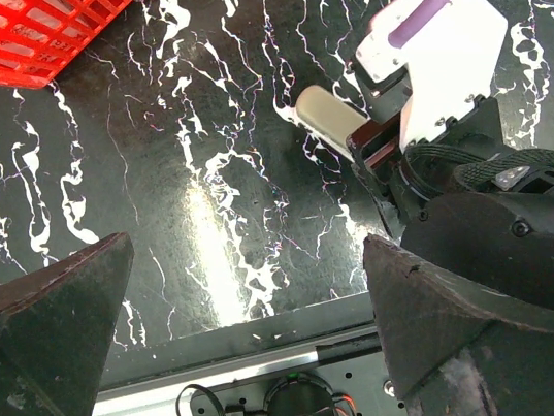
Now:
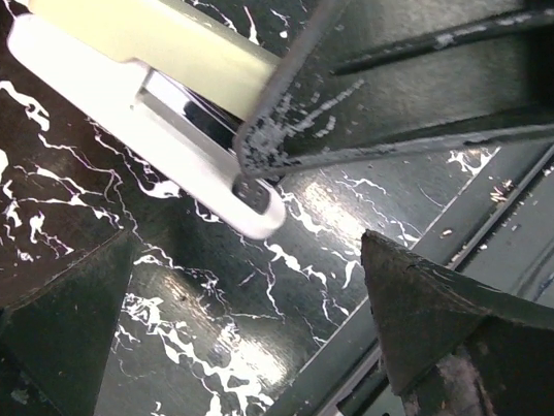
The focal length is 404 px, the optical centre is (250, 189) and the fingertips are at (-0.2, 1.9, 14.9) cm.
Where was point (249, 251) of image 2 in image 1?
[324, 198]
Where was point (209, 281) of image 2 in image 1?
[282, 201]
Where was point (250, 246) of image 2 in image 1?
[327, 194]
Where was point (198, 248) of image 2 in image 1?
[288, 172]
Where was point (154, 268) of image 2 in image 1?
[247, 168]
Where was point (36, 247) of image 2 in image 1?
[173, 100]
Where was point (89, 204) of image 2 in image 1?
[228, 92]
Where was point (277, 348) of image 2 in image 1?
[300, 279]
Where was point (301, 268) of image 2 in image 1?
[354, 234]
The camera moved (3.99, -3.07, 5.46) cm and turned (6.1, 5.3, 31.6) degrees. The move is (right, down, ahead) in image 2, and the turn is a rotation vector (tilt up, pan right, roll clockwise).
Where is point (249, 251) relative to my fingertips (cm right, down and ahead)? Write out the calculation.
Same point in image 1: (324, 198)
Lens distortion: small
Corrected for the turn = (324, 198) rotated by (-6.1, -5.3, -31.6) degrees = (293, 209)
Parallax in x = 293 - 249 = 44 px
Pixels from centre = 293 - 250 = 43 px
Depth = (focal length * move right - pixels from centre * move ahead) / parallax = (404 * 3.99 - 43 * 5.46) / 44 = (1611.96 - 234.78) / 44 = 1377.18 / 44 = 31.3 cm
Right of the camera = (x - centre x) * depth / focal length = (249 - 250) * 31.3 / 404 = -0.1 cm
Down from the camera = (y - centre y) * depth / focal length = (251 - 189) * 31.3 / 404 = 4.8 cm
From the fingertips = (right, down, depth) - fingertips = (-0.1, 4.8, 31.3) - (-0.2, 1.9, 14.9) = (0.1, 2.9, 16.4) cm
Would the fingertips close on that exact spot? no
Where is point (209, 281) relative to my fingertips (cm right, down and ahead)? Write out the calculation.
Same point in image 1: (282, 201)
Lens distortion: small
Corrected for the turn = (282, 201) rotated by (-6.1, -5.3, -31.6) degrees = (260, 233)
Parallax in x = 260 - 209 = 51 px
Pixels from centre = 260 - 250 = 10 px
Depth = (focal length * move right - pixels from centre * move ahead) / parallax = (404 * 3.99 - 10 * 5.46) / 51 = (1611.96 - 54.6) / 51 = 1557.36 / 51 = 30.5 cm
Right of the camera = (x - centre x) * depth / focal length = (209 - 250) * 30.5 / 404 = -3.1 cm
Down from the camera = (y - centre y) * depth / focal length = (281 - 189) * 30.5 / 404 = 6.9 cm
From the fingertips = (right, down, depth) - fingertips = (-3.1, 6.9, 30.5) - (-0.2, 1.9, 14.9) = (-2.9, 5.0, 15.6) cm
Would the fingertips close on that exact spot? no
